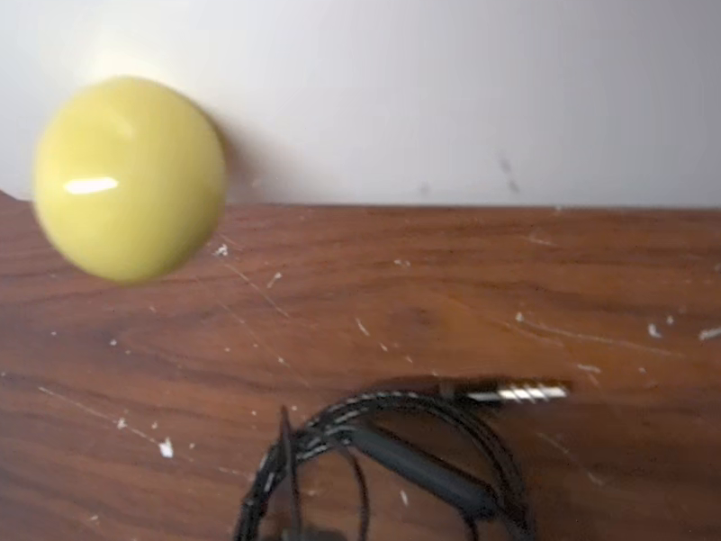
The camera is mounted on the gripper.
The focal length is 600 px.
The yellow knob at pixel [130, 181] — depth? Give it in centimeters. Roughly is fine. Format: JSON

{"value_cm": 8}

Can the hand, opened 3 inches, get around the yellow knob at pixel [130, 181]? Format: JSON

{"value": true}

